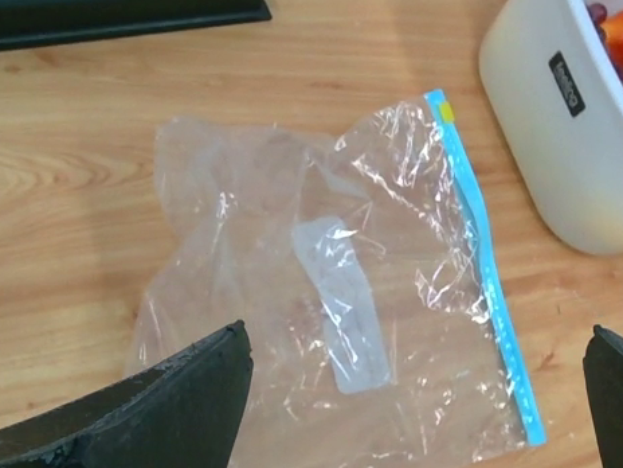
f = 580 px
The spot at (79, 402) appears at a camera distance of 0.100 meters.
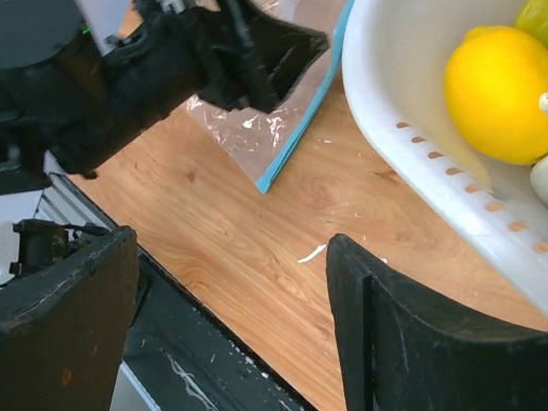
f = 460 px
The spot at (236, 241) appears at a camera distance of 0.488 meters.
